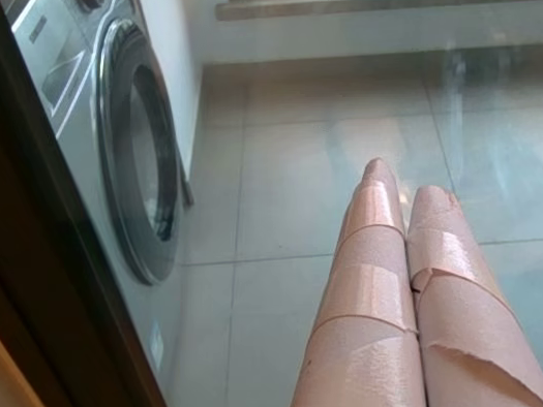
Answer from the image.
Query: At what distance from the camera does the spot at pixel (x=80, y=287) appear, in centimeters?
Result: The spot at pixel (x=80, y=287) sits about 67.4 centimeters away.
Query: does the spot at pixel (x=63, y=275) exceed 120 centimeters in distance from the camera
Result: no
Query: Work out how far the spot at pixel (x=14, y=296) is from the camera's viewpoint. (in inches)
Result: Depth: 26.5 inches.
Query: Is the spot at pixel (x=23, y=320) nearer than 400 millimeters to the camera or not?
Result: no
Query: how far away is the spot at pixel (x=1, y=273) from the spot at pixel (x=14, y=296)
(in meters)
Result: Approximately 0.033 meters.
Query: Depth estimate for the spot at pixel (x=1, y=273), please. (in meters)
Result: 0.654 meters, roughly.
